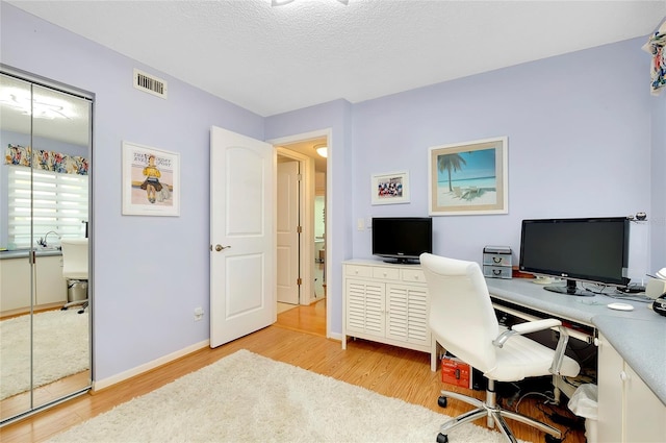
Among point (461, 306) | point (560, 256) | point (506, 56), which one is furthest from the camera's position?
point (506, 56)

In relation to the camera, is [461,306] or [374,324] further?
[374,324]

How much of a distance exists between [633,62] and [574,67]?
1.06 ft

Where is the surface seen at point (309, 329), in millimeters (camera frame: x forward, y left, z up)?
(3312, 268, -1240)

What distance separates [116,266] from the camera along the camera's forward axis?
7.14 feet

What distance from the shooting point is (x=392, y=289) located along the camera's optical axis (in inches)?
102

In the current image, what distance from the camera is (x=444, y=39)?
2057mm

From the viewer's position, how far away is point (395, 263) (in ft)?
9.12

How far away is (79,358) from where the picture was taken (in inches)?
80.6

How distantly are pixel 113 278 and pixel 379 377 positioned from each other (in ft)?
7.06

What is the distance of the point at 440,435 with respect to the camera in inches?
61.0

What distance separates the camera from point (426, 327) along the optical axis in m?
2.45

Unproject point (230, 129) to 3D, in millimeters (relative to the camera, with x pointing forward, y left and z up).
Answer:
(3154, 1118, 999)

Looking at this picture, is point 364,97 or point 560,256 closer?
point 560,256

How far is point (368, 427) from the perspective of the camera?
1.68 m

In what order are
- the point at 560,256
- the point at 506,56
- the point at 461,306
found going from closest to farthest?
the point at 461,306, the point at 560,256, the point at 506,56

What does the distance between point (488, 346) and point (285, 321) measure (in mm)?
2658

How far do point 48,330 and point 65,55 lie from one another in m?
1.83

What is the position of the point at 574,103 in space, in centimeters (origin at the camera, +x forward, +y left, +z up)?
(220, -184, 89)

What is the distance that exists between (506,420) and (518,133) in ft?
6.88

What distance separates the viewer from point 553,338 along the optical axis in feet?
7.31

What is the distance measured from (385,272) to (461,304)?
45.6 inches

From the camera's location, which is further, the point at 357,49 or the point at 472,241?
the point at 472,241
